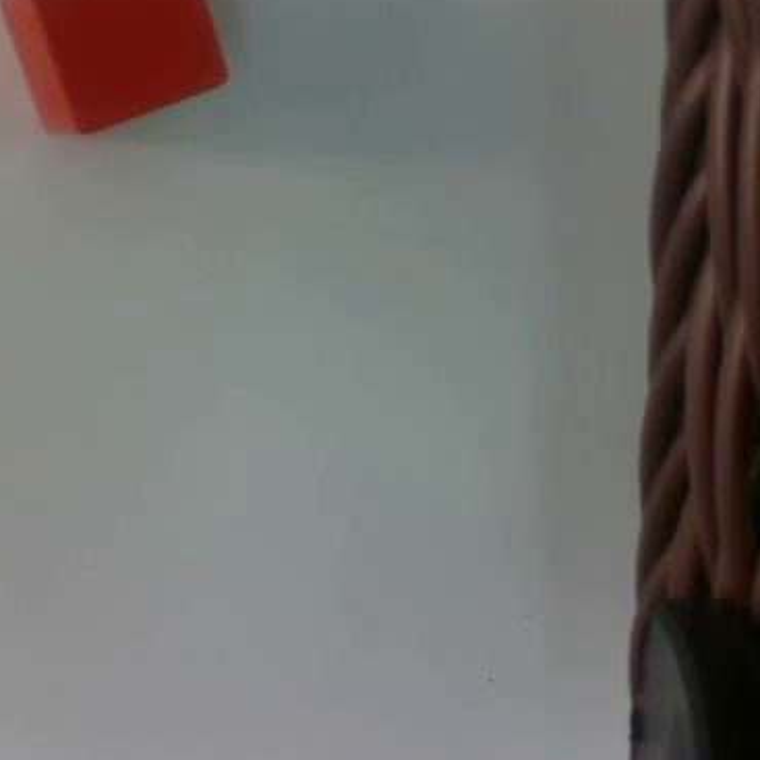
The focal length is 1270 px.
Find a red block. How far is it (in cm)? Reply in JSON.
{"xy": [117, 27], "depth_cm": 21.8}
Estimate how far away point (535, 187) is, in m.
0.289
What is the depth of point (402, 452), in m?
0.286
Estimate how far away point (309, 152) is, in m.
0.267
